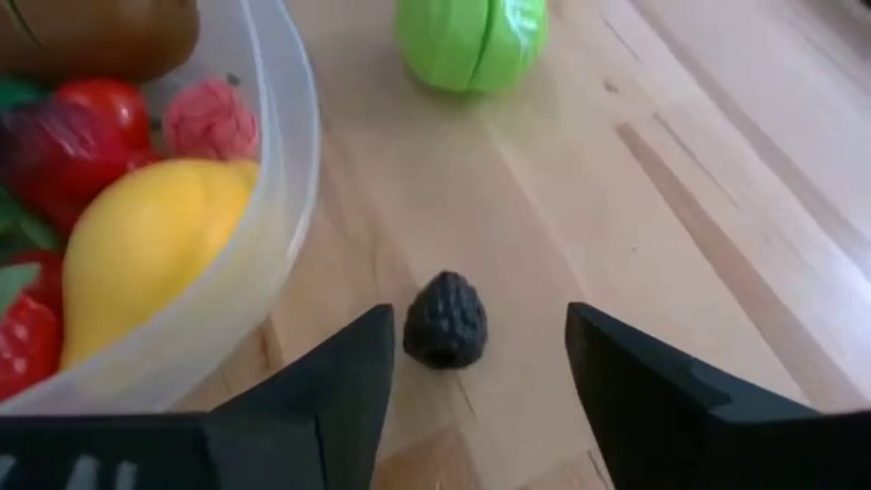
<question>alignment move for the yellow fruit?
1) 7.1 cm left, then 2.7 cm up 2) 7.1 cm left, then 2.7 cm down 3) 7.1 cm right, then 2.7 cm up 4) 7.1 cm right, then 2.7 cm down</question>
<answer>1</answer>
<question>To aim at the red tomato at (x=113, y=100), where should the TCP go, across and up or down?
1) 10.1 cm right, then 5.2 cm down 2) 10.1 cm left, then 5.2 cm down 3) 10.1 cm left, then 5.2 cm up 4) 10.1 cm right, then 5.2 cm up</question>
<answer>3</answer>
<question>How far ahead along the tool axis is the red tomato at (x=113, y=100) from the TCP?
1) 1.7 cm 2) 3.1 cm</question>
<answer>2</answer>
<question>After going 2.4 cm forward, am I still short of the brown kiwi at (x=125, y=40)?
1) Yes 2) No</question>
<answer>1</answer>
<question>Lining up with the brown kiwi at (x=125, y=40) — what's the left/right and up/down move for the gripper?
1) 10.3 cm right, then 6.8 cm up 2) 10.3 cm left, then 6.8 cm up 3) 10.3 cm right, then 6.8 cm down 4) 10.3 cm left, then 6.8 cm down</question>
<answer>2</answer>
